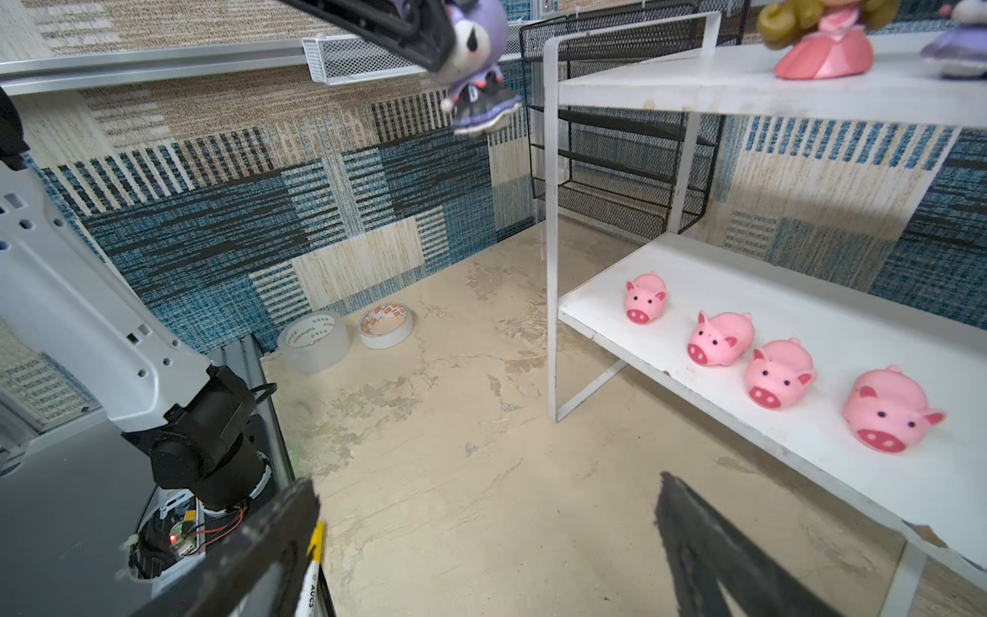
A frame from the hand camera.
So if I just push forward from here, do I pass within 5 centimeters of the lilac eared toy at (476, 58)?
No

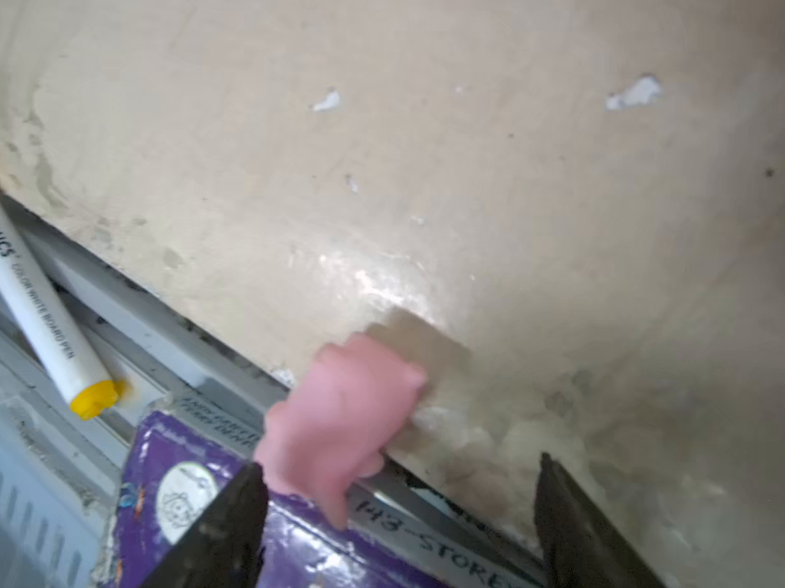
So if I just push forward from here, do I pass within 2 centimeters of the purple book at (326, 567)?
No

